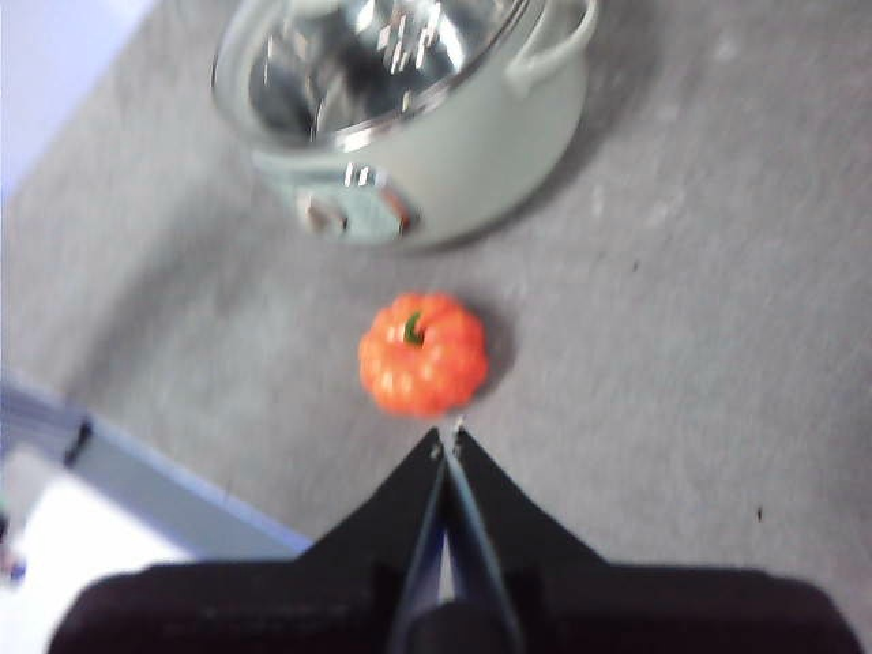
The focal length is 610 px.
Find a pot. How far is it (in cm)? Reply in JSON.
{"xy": [416, 116], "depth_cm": 34.0}
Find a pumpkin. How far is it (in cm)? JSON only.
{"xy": [424, 353], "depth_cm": 37.6}
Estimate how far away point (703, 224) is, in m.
0.39
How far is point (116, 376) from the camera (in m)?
0.55
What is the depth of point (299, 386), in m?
0.47
